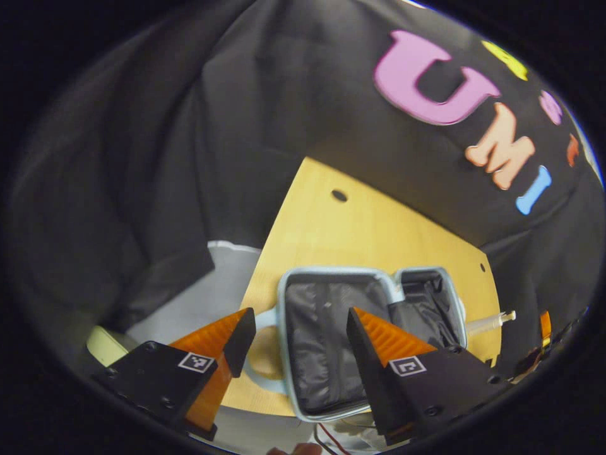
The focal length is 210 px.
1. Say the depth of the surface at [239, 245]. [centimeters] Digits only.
111.3
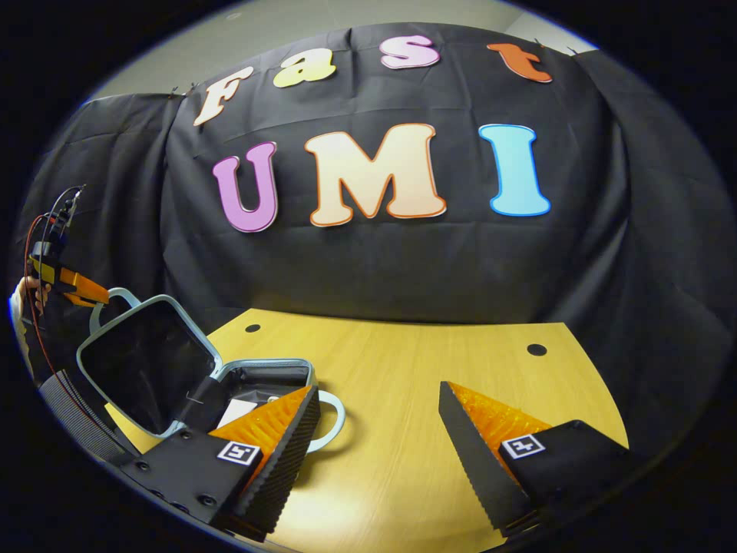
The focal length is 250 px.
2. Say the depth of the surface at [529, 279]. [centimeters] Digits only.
60.9
